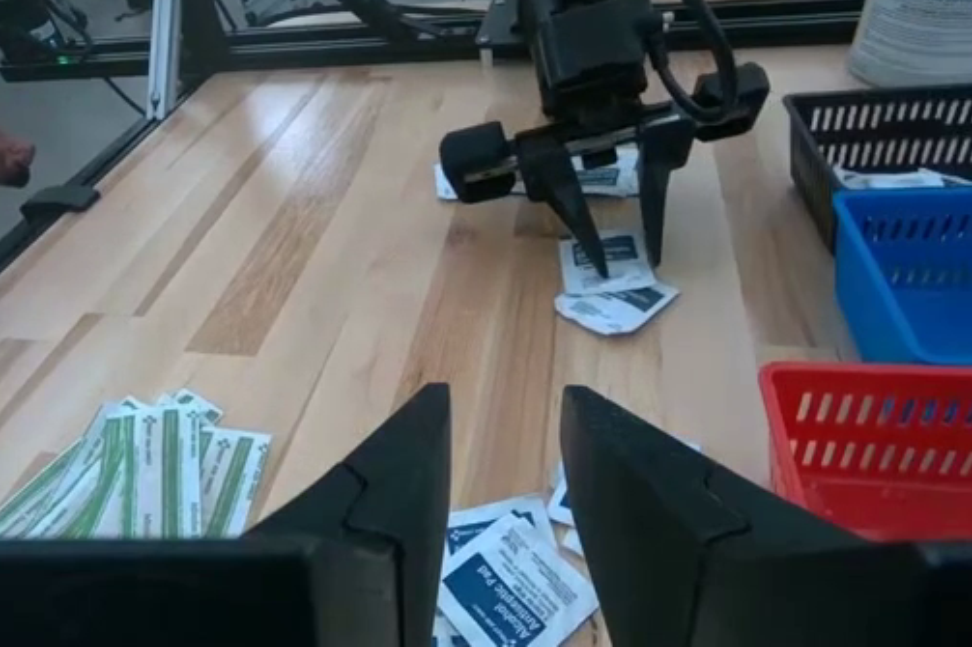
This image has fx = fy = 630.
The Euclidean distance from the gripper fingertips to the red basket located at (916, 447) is 8.3 inches.
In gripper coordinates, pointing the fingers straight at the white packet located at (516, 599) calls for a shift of 0.6 inches to the right and 5.1 inches down.
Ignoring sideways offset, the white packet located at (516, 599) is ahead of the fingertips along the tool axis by 3.2 inches.
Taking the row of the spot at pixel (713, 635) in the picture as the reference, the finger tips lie above it.
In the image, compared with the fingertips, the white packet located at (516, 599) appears lower.
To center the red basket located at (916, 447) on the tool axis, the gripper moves 6.6 inches to the right and 3.1 inches down.
